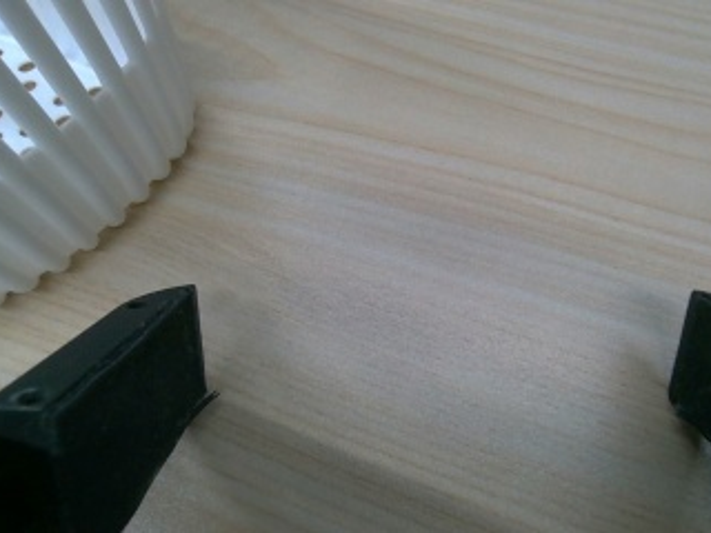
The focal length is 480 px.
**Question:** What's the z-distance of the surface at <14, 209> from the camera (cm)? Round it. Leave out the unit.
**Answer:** 14

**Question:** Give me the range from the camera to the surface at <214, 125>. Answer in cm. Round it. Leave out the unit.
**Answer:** 19

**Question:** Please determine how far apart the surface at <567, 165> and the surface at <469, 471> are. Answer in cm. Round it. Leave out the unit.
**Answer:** 11

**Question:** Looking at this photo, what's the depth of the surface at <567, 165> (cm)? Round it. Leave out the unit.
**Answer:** 17

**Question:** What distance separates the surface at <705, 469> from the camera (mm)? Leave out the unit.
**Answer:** 118

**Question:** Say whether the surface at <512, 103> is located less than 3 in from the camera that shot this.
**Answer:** nope

